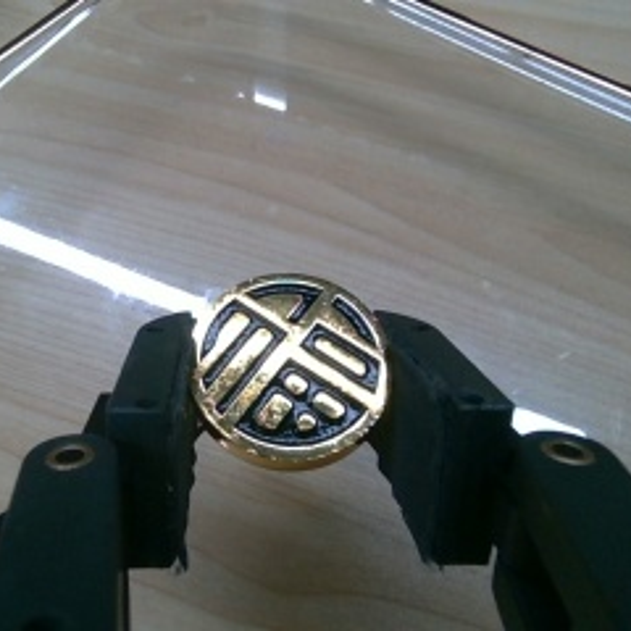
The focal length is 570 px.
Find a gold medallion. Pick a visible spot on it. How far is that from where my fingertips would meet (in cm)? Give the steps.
Where the fingertips would meet: at (278, 348), depth: about 11.2 cm
Gold medallion: at (290, 377), depth: about 8.9 cm
Ahead = object depth - fingertip depth = 8.9 - 11.2 = -2.3 cm
Right of the fingertips: about 0.0 cm
Down from the fingertips: about 0.3 cm
Straight-line distance = sqrt(ahead^2 + right^2 + down^2) = sqrt((-2.3)^2 + 0.0^2 + 0.3^2) = 2.3 cm
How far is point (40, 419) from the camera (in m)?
0.146
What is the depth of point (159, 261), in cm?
16.8
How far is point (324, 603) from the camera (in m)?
0.123
